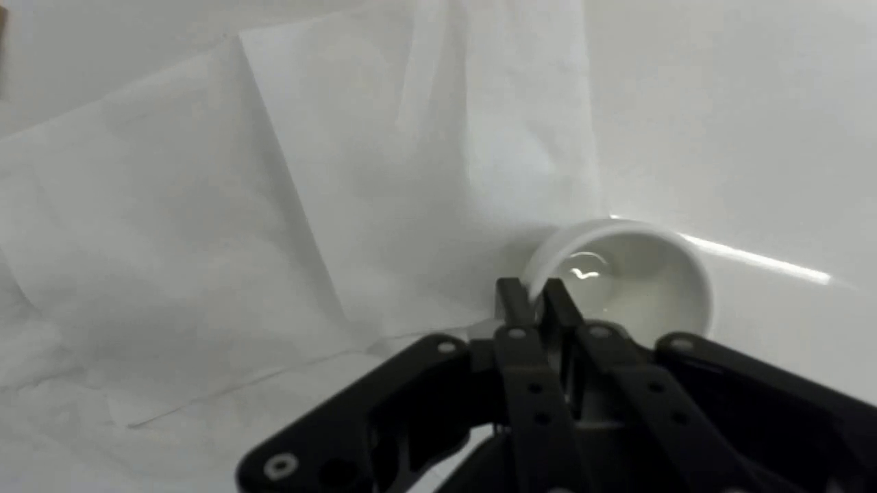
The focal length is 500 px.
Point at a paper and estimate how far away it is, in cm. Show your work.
Pixel: (425, 93)
Edge pixels: (297, 191), (590, 127)
Size in pixels = sqrt((590 - 297)^2 + (191 - 127)^2) = 300 px
Real size: about 11.4 cm
Depth = focal length * real size / size in pixels = 500 * 11.4 / 300 = 19.0 cm
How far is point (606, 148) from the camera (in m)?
0.19
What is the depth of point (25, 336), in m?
0.21
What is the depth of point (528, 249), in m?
0.20
